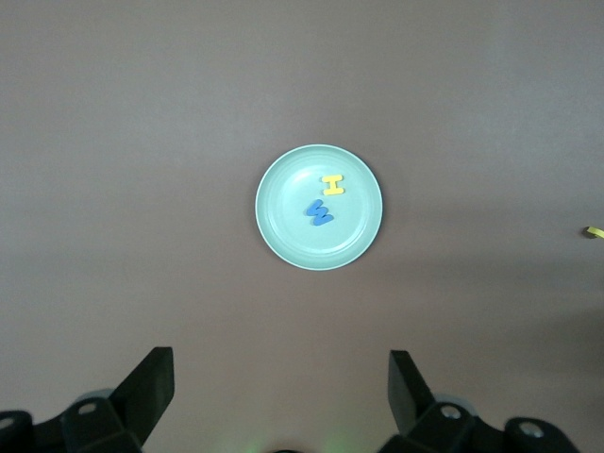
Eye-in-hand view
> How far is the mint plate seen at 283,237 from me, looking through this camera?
60.4 centimetres
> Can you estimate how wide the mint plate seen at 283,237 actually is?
20.1 centimetres
